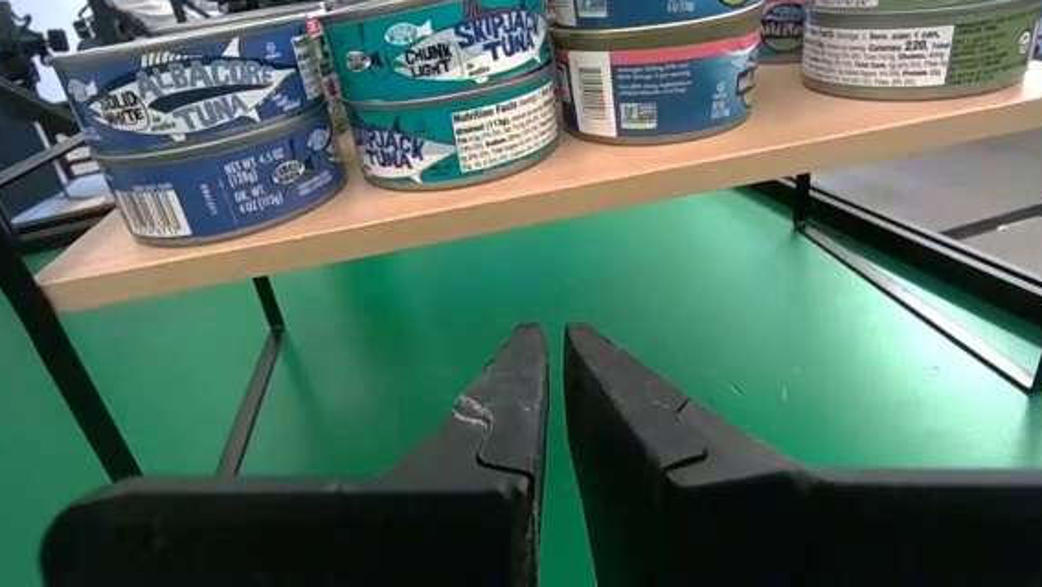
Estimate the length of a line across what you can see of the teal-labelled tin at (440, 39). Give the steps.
Physical size ≈ 7.8 cm
Edge pixels: (336, 66), (544, 13)
Size in pixels = sqrt((544 - 336)^2 + (66 - 13)^2) = 215 px
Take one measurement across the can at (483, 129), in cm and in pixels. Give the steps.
Physical size ≈ 7.9 cm
Edge pixels: (359, 153), (556, 115)
Size in pixels = sqrt((556 - 359)^2 + (153 - 115)^2) = 201 px
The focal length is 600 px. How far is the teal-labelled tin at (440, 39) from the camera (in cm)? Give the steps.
Distance = focal length * physical size / size in pixels = 600 * 7.8 / 215 = 21.8 cm
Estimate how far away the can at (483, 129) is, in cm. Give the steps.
Distance = focal length * physical size / size in pixels = 600 * 7.9 / 201 = 23.6 cm
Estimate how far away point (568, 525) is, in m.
0.256
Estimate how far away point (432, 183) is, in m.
0.223
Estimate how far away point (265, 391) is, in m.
0.368
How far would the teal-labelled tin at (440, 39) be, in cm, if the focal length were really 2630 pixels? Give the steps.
Distance = focal length * physical size / size in pixels = 2630 * 7.8 / 215 = 95.4 cm
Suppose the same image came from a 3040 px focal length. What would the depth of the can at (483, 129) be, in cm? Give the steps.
Distance = focal length * physical size / size in pixels = 3040 * 7.9 / 201 = 119.5 cm
